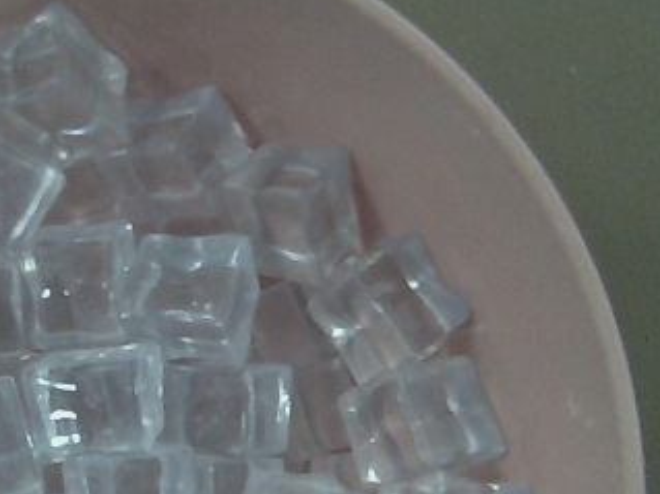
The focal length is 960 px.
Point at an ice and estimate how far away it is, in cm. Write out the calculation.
Location: (189, 304)
Edges: (129, 290), (254, 301)
Apparent size = sqrt((254 - 129)**2 + (301 - 290)**2) = 125 px
Actual size ~ 2.9 cm
Distance = focal length * actual size / apparent size = 960 * 2.9 / 125 = 22.3 cm
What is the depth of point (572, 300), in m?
0.20
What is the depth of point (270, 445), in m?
0.22
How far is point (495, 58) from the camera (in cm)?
27.0
